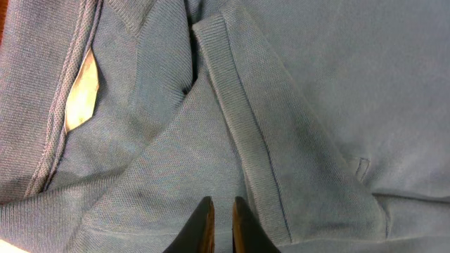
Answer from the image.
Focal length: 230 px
At full length, the small pale label @ (80, 104) measures close to 0.047 meters.
The camera is separated from the small pale label @ (80, 104) by 0.134 meters.
